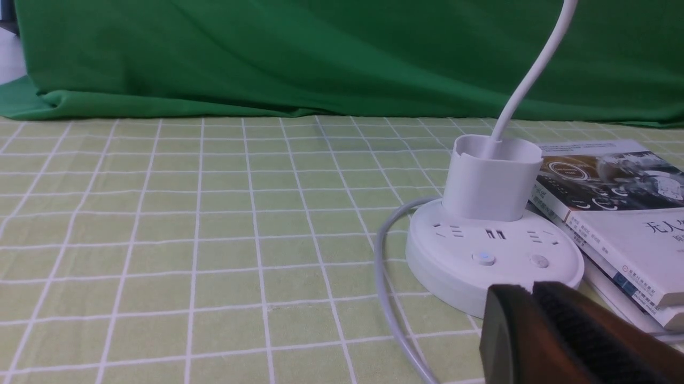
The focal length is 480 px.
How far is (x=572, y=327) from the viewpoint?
0.314 feet

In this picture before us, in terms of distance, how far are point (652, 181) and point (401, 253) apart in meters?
0.280

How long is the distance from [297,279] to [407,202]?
151 millimetres

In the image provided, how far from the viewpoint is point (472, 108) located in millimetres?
675

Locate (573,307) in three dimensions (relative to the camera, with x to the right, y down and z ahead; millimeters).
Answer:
(48, 23, 101)

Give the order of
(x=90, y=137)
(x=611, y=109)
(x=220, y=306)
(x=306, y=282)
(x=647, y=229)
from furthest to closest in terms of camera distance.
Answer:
(x=611, y=109) → (x=90, y=137) → (x=647, y=229) → (x=306, y=282) → (x=220, y=306)

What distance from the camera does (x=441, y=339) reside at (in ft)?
1.063

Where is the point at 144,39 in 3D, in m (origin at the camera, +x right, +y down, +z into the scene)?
(-0.237, -0.188, 0.574)

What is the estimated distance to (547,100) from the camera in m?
0.697

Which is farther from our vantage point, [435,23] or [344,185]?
[435,23]

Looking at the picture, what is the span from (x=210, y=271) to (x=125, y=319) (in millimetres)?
67

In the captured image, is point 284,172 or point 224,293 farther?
point 284,172

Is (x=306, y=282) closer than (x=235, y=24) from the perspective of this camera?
Yes

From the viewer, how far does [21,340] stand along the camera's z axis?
294 mm

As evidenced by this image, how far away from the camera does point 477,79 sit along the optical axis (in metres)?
0.667

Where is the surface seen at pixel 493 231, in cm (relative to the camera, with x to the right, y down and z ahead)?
(12.0, 2.7, 38.8)

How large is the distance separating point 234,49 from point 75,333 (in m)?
0.398

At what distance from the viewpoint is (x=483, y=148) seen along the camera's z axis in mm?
401

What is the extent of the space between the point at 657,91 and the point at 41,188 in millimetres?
803

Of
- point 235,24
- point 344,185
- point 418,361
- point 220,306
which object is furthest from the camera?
point 235,24

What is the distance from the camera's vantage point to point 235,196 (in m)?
0.456

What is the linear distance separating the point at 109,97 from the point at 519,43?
1.728ft

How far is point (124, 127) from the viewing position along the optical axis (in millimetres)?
560
